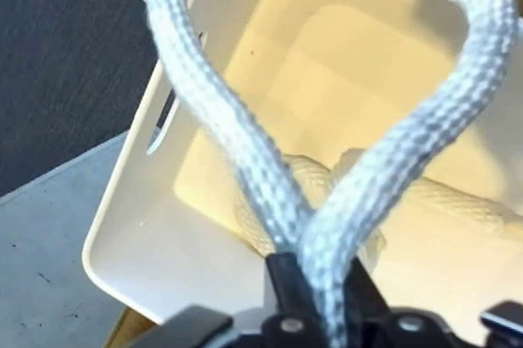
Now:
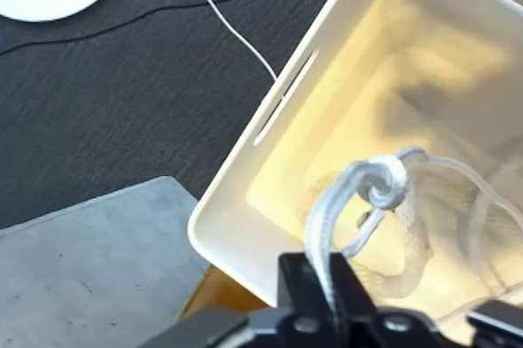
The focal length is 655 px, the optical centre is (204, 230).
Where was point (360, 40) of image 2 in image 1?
[274, 1]
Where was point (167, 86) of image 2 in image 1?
[133, 24]
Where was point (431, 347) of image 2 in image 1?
on the gripper
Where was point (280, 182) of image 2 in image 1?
[209, 171]
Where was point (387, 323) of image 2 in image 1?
on the gripper
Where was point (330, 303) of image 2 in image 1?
on the gripper
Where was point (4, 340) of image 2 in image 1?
out of view
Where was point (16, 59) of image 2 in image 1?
out of view
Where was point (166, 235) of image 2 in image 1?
hidden
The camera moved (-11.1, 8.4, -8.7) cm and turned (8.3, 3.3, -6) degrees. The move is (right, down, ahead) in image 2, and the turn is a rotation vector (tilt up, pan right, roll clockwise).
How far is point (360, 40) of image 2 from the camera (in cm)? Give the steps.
Same point in image 1: (274, 1)
Lens distortion: small
With the camera's turn undone = (274, 1) rotated by (-8.3, -3.3, 6) degrees = (252, 110)
Parallax in x = 252 - 360 = -108 px
Pixels from centre = 252 - 204 = 48 px
Depth = (focal length · move right - pixels from centre · move ahead) / parallax = (655 · (-11.1) - 48 · (-8.7)) / (-108) = (-7270.5 - (-417.6)) / (-108) = -6852.9 / (-108) = 63.5 cm
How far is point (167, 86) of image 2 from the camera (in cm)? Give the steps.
Same point in image 1: (133, 24)
Lens distortion: small
With the camera's turn undone = (133, 24) rotated by (-8.3, -3.3, 6) degrees = (114, 115)
Parallax in x = 114 - 167 = -53 px
Pixels from centre = 114 - 204 = -90 px
Depth = (focal length · move right - pixels from centre · move ahead) / parallax = (655 · (-11.1) - (-90) · (-8.7)) / (-53) = (-7270.5 - 783) / (-53) = -8053.5 / (-53) = 152.0 cm
